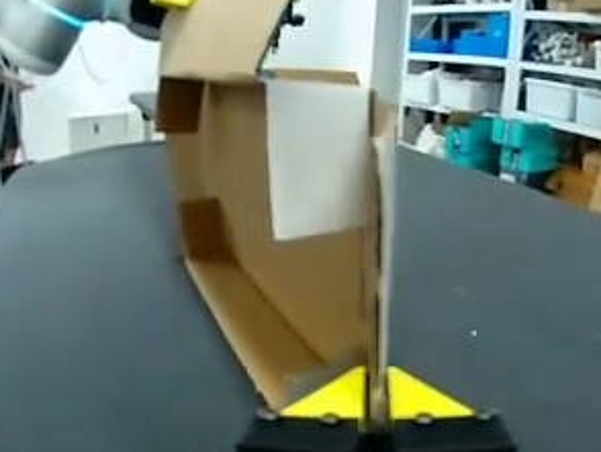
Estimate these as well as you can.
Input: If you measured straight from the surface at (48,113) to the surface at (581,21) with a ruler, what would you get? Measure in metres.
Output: 3.574 m
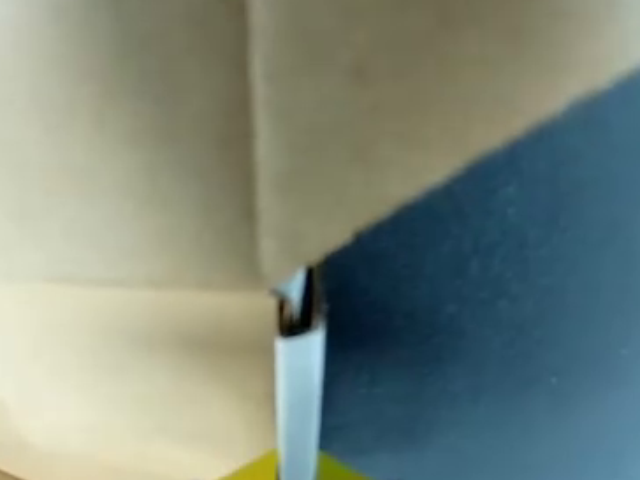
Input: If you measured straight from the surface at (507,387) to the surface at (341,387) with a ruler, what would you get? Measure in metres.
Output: 0.053 m
